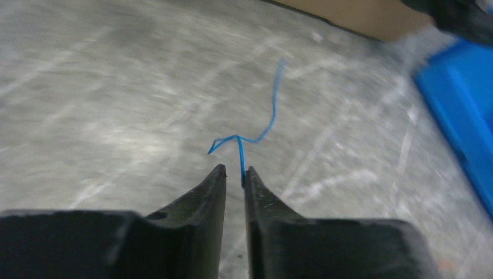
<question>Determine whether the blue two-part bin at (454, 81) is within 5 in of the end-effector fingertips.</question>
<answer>no</answer>
